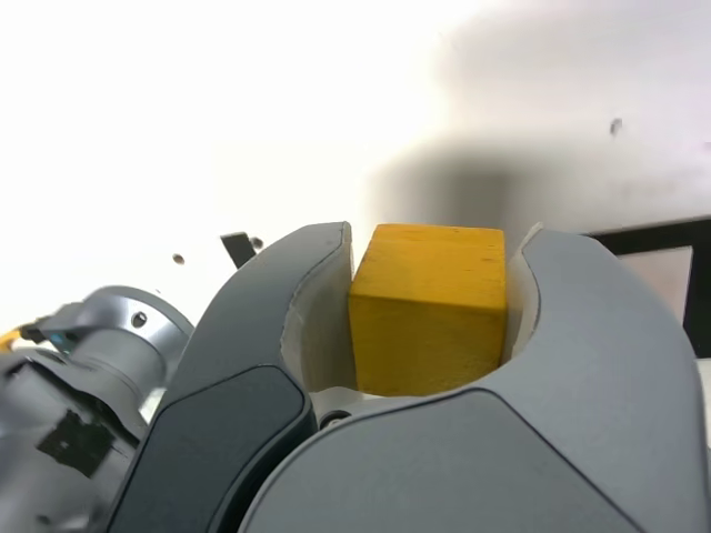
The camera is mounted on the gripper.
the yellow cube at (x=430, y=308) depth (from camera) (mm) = 102
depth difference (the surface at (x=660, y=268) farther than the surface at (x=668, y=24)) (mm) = 62
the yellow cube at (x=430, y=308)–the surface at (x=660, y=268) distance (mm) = 208
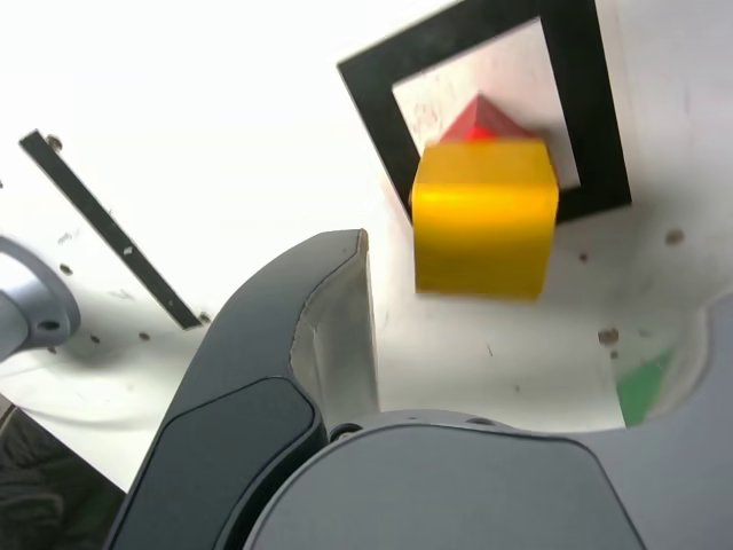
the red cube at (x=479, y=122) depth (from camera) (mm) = 160
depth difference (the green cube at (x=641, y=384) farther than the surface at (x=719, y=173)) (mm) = 71
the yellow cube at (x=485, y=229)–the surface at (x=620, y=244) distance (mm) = 119
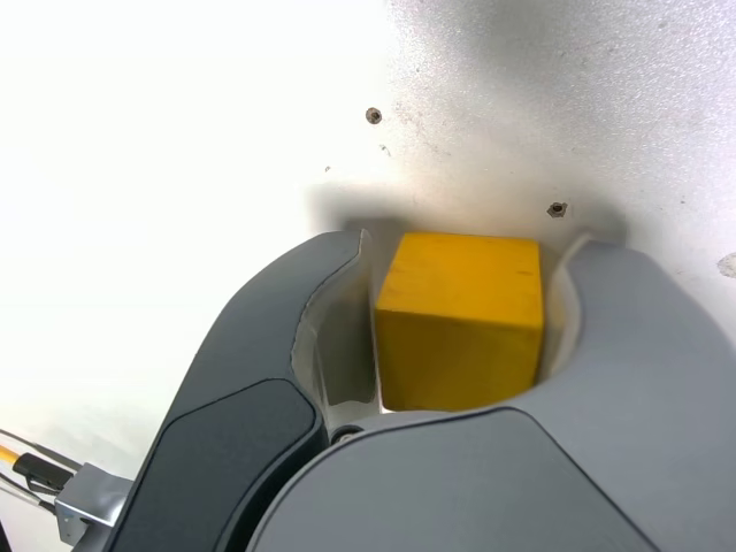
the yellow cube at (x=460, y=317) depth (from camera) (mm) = 105
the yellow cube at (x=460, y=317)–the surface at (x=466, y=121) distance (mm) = 53
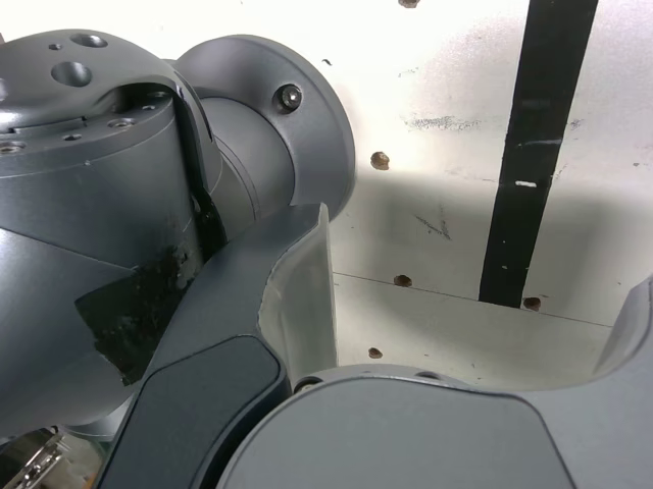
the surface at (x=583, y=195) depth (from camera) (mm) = 159
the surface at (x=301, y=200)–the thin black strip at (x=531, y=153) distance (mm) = 99
